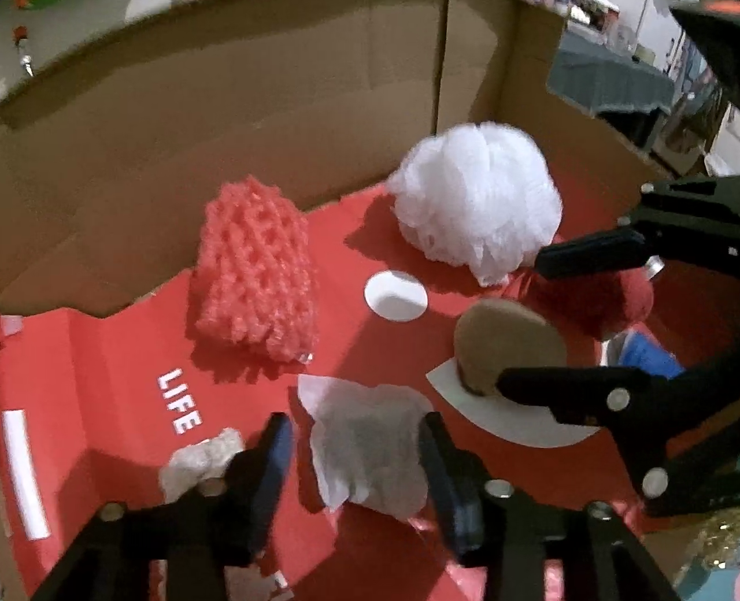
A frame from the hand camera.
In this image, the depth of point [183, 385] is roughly 15 cm.
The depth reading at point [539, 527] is 6 cm.
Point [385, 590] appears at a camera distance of 10 cm.
